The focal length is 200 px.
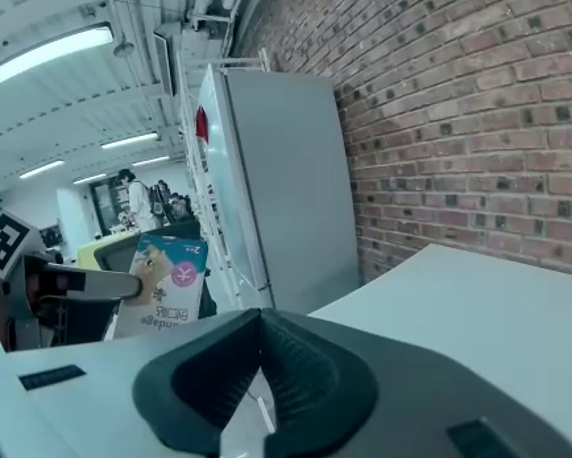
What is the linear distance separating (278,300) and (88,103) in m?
3.867

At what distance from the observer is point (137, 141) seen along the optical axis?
305.6 centimetres

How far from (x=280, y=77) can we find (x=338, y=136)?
351 millimetres

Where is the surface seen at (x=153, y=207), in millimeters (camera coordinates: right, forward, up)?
(-1740, 2287, 267)

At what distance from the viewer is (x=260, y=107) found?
0.641 m

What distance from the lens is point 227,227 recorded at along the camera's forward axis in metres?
0.922

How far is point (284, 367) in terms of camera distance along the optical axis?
0.087 meters

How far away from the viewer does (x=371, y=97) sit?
71.1 centimetres

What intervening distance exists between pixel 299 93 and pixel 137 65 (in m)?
2.703

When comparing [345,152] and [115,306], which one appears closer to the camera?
[115,306]

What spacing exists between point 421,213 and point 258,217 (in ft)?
2.013

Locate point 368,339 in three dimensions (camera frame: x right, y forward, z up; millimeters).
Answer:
(35, 77, -47)

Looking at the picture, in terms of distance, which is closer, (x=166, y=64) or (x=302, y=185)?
(x=302, y=185)

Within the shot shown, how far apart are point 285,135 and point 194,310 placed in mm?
683

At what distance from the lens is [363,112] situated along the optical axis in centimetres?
77.6

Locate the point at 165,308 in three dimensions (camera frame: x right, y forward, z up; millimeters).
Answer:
(-127, 185, -87)

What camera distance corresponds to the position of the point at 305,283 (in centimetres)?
85.3

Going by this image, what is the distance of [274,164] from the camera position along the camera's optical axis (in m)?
0.702

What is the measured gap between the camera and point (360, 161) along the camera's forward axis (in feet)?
2.911

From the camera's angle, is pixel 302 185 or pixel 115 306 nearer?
pixel 115 306

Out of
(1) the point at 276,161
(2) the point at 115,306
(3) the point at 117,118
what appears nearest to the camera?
(2) the point at 115,306

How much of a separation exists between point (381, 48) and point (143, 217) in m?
2.803

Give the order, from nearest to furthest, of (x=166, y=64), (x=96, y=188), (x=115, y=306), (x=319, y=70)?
(x=115, y=306) < (x=319, y=70) < (x=166, y=64) < (x=96, y=188)
